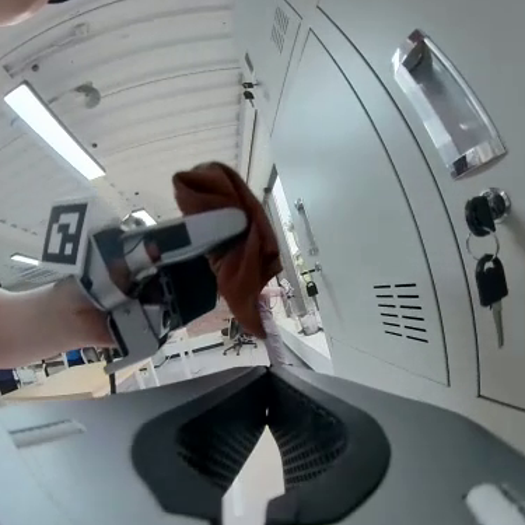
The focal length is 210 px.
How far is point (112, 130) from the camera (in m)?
1.600
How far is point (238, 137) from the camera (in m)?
2.318
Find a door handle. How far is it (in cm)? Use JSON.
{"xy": [298, 205], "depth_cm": 38.2}
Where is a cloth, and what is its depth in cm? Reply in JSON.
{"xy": [242, 266], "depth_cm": 17.0}
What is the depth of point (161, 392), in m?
0.070
